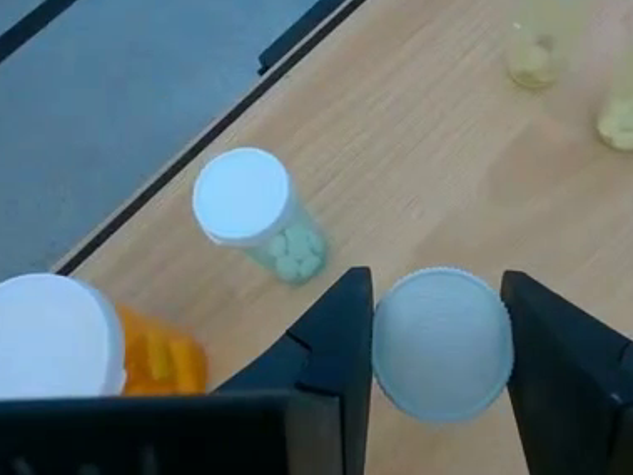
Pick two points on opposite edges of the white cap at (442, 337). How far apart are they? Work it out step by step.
True size ≈ 2.7 cm
Edges: (442, 266), (442, 422)
Size in pixels = 422 - 266 = 156 px
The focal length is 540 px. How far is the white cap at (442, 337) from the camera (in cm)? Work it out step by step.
Distance = focal length * true size / size in pixels = 540 * 2.7 / 156 = 9.3 cm
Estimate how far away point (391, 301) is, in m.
0.10
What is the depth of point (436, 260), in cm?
19.6
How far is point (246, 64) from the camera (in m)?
1.34
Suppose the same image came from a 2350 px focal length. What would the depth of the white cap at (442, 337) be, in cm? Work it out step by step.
Distance = focal length * true size / size in pixels = 2350 * 2.7 / 156 = 40.7 cm
